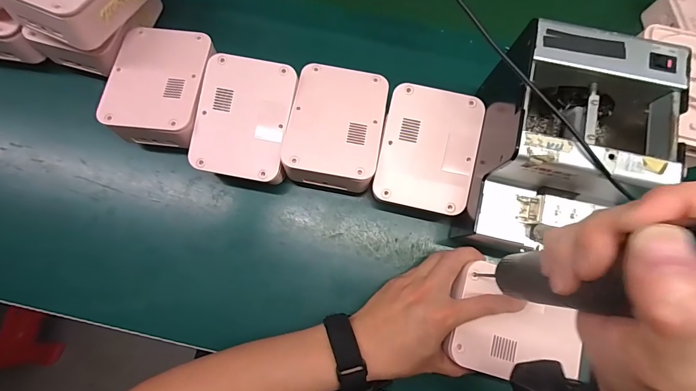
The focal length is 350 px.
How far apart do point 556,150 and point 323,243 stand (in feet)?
0.809

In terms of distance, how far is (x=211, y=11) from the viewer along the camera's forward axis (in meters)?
0.463

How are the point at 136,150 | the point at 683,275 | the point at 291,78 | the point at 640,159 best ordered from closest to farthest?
the point at 683,275
the point at 640,159
the point at 291,78
the point at 136,150

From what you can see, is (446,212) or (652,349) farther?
(446,212)

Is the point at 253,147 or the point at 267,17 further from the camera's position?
the point at 267,17

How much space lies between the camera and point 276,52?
1.557 ft

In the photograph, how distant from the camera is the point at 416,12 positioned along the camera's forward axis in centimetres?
45.6

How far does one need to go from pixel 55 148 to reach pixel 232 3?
289mm

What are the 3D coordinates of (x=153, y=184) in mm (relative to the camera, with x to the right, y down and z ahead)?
(-228, -13, 411)

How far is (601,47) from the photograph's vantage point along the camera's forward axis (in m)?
0.283

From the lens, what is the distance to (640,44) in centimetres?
28.2

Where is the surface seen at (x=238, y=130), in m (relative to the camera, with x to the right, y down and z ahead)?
(-0.116, -0.068, 0.372)

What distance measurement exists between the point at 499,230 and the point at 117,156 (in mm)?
430

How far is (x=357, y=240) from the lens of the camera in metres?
0.401

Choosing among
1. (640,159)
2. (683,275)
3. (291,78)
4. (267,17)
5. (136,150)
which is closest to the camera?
(683,275)

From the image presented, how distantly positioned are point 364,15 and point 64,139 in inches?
16.29

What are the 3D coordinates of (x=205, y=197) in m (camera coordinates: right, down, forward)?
(-0.167, 0.002, 0.410)

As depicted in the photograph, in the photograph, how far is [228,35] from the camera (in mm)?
462

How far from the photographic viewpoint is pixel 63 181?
16.22 inches

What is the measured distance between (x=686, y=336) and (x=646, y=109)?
0.266 meters

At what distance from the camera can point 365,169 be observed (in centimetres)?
35.6

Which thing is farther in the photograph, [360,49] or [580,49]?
[360,49]

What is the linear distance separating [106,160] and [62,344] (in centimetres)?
98.4
